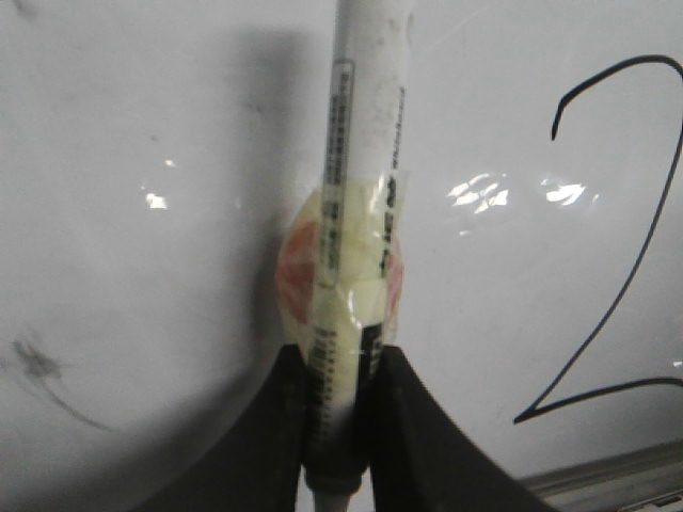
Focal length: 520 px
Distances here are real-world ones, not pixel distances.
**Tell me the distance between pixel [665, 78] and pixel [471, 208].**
9 cm

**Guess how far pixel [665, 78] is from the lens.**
18 cm from the camera.

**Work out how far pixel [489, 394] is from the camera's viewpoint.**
Close to 17 cm.

